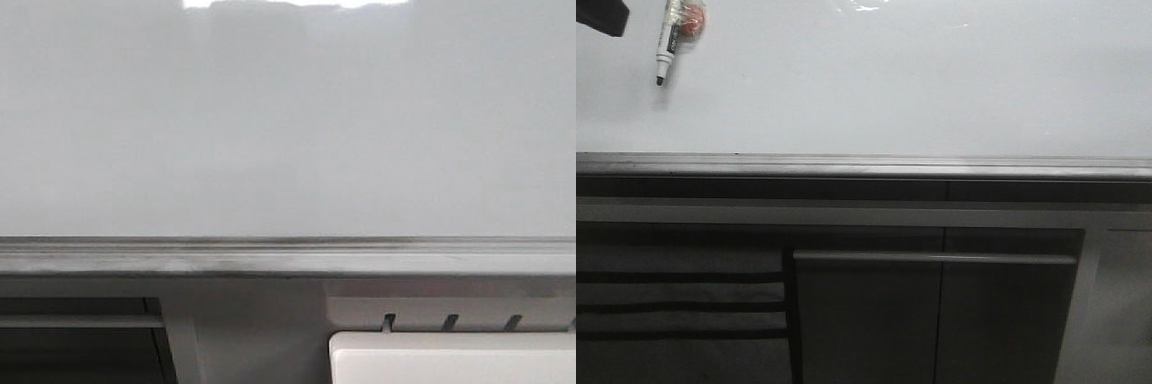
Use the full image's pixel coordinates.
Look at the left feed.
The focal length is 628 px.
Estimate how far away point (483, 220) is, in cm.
29.4
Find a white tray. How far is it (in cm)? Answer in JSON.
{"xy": [472, 359], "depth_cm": 43.3}
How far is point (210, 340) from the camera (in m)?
0.433
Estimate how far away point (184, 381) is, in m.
0.478
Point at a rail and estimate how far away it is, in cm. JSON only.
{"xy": [215, 256], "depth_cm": 30.8}
